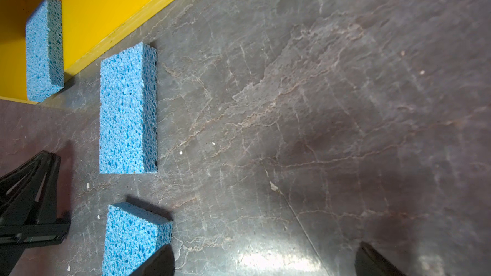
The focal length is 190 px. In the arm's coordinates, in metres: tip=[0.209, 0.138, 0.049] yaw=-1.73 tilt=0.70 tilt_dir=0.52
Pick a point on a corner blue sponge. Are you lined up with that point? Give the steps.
Corner blue sponge: at (138, 231)
Going straight down, the gripper lands at: (285, 231)
Offset right in the image: about -0.134 m
Offset up in the image: about -0.014 m
Image right, in the arm's axes = (cos(yaw), sin(yaw)) = (cos(-1.73), sin(-1.73)) = (-0.159, -0.987)
Image up, in the arm's axes = (-sin(yaw), cos(yaw)) = (0.987, -0.159)
Move = offset right * image right + offset up * image up = -0.134 * (-0.159, -0.987) + (-0.014) * (0.987, -0.159) = (0.007, 0.134) m
New position = tip + move = (0.209, 0.138) + (0.007, 0.134) = (0.216, 0.272) m
Length of the move = sqrt(0.007^2 + 0.134^2) = 0.134 m
Lined up (within 0.02 m)? 0.134 >= 0.02, so no
